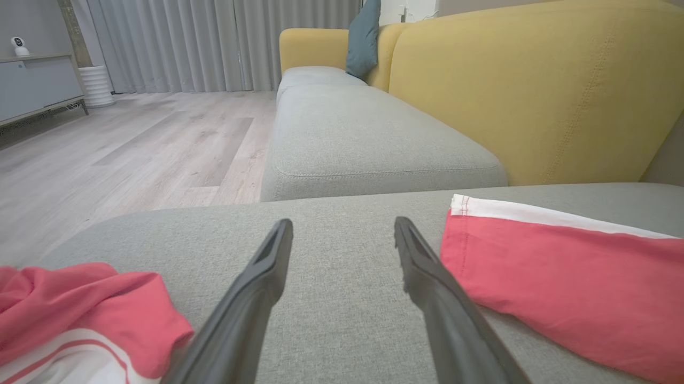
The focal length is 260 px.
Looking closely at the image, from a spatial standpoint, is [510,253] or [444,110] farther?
[444,110]

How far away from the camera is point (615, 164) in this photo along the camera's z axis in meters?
0.55

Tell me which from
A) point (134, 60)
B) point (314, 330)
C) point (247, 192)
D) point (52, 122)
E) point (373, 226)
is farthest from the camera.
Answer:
point (134, 60)

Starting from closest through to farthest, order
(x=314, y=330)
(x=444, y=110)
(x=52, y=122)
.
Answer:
(x=314, y=330) → (x=444, y=110) → (x=52, y=122)

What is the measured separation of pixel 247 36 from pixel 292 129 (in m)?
3.10

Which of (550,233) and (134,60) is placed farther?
(134,60)

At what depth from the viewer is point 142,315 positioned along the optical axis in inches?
6.36

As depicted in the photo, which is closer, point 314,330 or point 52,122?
point 314,330

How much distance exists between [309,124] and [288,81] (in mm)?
1075

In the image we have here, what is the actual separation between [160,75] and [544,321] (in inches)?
159.33

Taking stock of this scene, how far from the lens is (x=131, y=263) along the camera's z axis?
251mm

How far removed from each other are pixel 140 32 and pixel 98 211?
9.867 ft

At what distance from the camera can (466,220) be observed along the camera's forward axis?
286mm

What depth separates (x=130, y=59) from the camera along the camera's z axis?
2918 mm

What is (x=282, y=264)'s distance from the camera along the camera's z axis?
0.283 ft

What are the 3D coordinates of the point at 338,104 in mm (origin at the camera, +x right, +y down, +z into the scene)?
(-12, -360, 940)

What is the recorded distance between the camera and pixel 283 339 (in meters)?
0.18

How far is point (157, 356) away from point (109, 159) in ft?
5.69

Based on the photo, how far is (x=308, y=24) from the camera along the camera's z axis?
10.135ft

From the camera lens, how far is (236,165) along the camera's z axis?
134.3cm

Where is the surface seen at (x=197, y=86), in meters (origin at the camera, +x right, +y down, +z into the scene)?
(-1.783, -1.459, 3.174)

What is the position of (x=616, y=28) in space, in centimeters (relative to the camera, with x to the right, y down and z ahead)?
(49.1, -31.5, 42.9)

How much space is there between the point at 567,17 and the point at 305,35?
2350 mm
